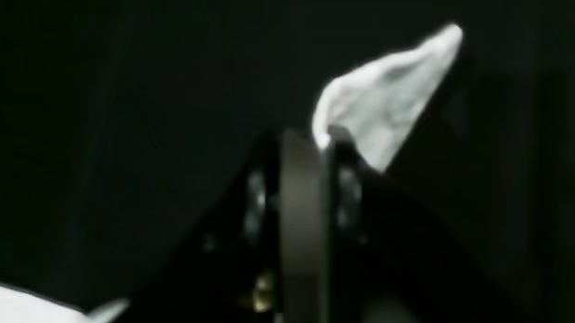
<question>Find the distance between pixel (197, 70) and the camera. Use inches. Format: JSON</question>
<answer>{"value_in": 10.7}</answer>
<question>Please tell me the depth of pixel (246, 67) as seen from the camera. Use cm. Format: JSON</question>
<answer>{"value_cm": 26.7}</answer>
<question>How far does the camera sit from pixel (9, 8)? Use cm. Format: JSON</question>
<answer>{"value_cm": 29.7}</answer>
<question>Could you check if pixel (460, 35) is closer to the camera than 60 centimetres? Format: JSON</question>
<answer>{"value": true}</answer>
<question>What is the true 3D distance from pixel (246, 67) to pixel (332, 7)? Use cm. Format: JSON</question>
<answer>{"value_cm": 5.5}</answer>
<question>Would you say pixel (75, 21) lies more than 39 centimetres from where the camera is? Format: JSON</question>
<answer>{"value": false}</answer>
